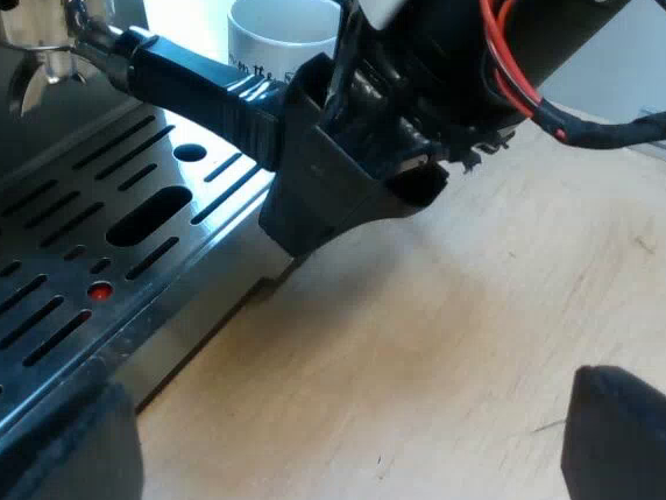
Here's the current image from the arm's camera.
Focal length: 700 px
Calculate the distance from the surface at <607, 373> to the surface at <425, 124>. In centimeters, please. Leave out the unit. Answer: 13.3
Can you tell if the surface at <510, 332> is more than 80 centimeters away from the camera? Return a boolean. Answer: False
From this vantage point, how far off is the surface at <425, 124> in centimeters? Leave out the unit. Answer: 23.0
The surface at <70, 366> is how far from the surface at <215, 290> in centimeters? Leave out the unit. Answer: 8.2
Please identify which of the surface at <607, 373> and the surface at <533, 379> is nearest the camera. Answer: surface at <607, 373>
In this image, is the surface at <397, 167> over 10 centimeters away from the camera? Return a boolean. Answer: True
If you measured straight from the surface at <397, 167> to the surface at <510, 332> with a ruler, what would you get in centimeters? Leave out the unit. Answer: 20.6
